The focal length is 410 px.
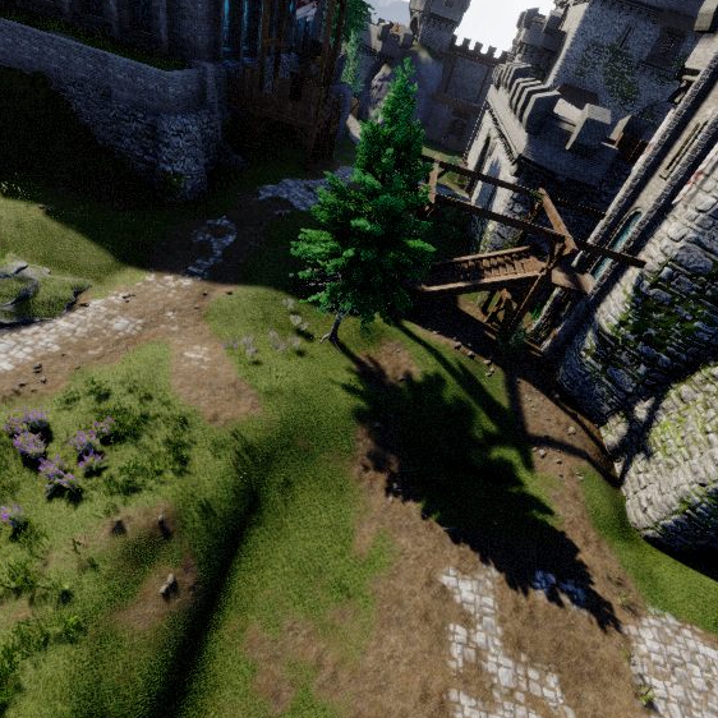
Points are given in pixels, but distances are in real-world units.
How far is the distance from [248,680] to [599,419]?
59.1 feet

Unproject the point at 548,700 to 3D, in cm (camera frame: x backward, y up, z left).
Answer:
(-1126, -909, -507)

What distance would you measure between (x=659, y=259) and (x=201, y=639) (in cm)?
2049

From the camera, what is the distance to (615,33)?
4404 centimetres

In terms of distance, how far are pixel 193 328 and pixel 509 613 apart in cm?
1611

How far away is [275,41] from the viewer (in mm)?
25771

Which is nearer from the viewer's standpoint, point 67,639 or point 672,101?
point 67,639

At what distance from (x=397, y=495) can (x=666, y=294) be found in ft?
44.3

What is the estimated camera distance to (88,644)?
9.14 m

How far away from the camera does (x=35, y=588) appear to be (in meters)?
9.71

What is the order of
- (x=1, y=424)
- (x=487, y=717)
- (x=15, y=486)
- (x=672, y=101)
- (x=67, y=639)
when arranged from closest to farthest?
(x=67, y=639), (x=487, y=717), (x=15, y=486), (x=1, y=424), (x=672, y=101)

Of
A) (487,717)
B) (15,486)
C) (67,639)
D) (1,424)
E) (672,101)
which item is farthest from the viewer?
(672,101)

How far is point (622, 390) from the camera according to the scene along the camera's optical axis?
1876 cm

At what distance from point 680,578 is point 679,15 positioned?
56529mm

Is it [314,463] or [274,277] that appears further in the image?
[274,277]

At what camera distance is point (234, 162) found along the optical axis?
86.1 ft

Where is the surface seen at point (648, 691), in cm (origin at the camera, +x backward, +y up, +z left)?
(-1138, -896, -782)

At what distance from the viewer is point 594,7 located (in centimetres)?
4296

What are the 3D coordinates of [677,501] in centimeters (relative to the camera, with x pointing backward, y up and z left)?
(-1473, -504, -1135)

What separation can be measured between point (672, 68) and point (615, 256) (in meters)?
46.7

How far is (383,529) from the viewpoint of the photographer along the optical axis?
1387 cm

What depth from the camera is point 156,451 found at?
13.1 metres
